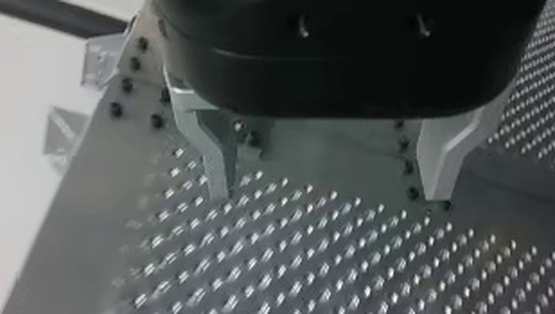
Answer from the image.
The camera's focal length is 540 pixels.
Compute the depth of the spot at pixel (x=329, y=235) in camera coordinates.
Roughly 38.1 centimetres from the viewpoint.
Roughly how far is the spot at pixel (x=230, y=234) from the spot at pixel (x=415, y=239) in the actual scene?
Around 14.6 centimetres.
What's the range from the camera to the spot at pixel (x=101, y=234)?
It's about 32.2 centimetres away.
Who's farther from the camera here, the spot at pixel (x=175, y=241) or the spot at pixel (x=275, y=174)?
I'd go with the spot at pixel (x=275, y=174).
